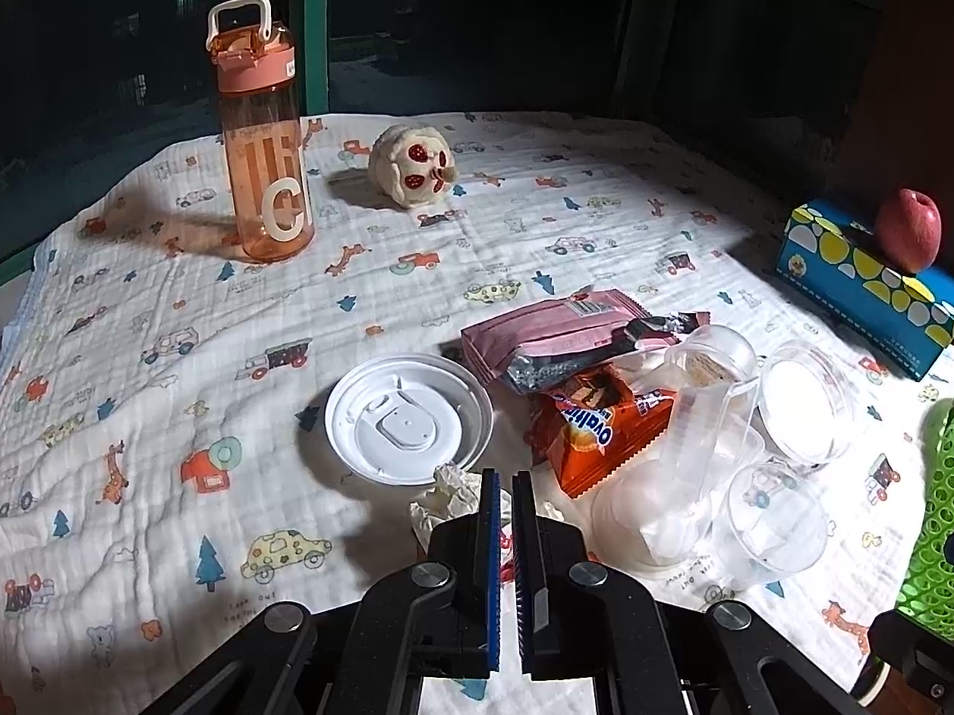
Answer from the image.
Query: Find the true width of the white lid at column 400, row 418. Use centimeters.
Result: 9.8 centimeters.
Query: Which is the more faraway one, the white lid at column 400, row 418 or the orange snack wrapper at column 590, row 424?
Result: The white lid.
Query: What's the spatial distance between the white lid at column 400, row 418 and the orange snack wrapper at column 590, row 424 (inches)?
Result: 4.5 inches.
